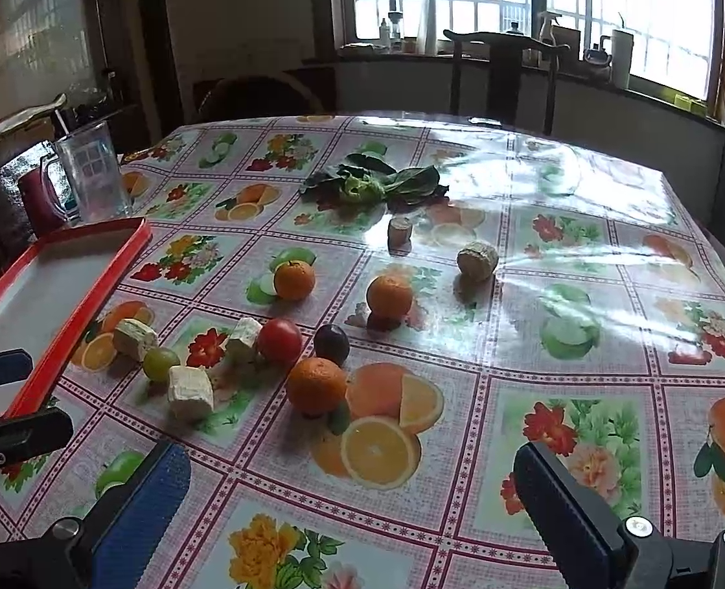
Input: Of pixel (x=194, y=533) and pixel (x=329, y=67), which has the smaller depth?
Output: pixel (x=194, y=533)
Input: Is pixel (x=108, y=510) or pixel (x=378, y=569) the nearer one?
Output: pixel (x=108, y=510)
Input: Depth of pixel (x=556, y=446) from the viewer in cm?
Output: 20.4
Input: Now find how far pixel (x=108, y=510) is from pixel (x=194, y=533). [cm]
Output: 14.1
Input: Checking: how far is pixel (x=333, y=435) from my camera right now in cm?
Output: 22.7
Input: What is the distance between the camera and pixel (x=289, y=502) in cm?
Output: 19.3
